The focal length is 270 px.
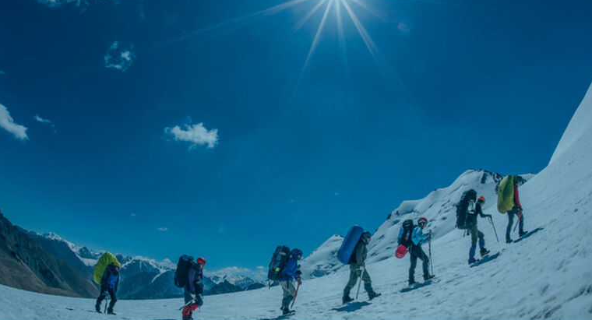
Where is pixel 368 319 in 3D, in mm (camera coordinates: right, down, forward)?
(1843, 4086, 6895)

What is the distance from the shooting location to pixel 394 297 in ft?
29.0

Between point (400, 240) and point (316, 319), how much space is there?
4.68 m

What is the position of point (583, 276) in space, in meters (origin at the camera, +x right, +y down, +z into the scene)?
(4.79, 1.95, 4.48)

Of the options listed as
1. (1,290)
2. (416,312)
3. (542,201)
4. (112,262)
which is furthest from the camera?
(542,201)

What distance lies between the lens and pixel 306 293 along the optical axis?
14866 millimetres

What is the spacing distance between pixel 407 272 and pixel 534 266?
8.09m

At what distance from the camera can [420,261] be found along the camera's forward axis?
17.1 meters

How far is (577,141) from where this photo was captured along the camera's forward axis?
37.0 metres

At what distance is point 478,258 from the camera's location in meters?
10.7

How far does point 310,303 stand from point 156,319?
589 cm

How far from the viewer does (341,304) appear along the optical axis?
958 cm

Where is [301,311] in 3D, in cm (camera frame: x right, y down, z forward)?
(18, 534, 948)

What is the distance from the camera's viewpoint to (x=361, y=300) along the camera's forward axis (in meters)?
9.54

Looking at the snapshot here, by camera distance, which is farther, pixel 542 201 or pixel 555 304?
pixel 542 201

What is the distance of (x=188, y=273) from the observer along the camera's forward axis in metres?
8.88

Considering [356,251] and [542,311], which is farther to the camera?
[356,251]

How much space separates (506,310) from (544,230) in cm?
678

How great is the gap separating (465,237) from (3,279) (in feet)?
365

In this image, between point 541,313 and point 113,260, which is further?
point 113,260

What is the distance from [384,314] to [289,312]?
337 cm

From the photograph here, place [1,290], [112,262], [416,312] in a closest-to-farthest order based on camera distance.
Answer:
[416,312] → [1,290] → [112,262]

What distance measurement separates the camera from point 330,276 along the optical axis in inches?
862
